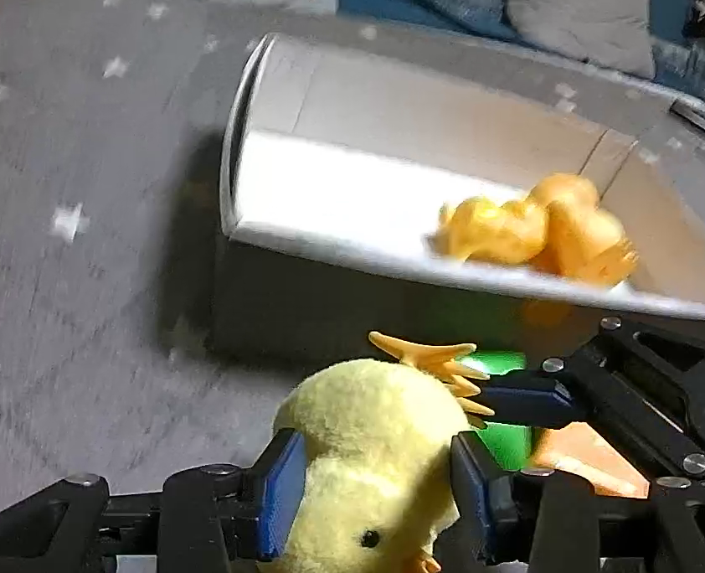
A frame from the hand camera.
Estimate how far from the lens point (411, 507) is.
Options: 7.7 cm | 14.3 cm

14.3 cm

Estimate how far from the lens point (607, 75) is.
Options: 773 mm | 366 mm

773 mm

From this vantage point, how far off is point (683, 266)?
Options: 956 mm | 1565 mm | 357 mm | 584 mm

357 mm

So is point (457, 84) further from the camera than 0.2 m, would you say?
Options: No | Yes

Yes

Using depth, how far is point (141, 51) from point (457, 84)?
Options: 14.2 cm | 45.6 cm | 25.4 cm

25.4 cm

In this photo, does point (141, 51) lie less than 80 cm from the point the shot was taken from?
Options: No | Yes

Yes

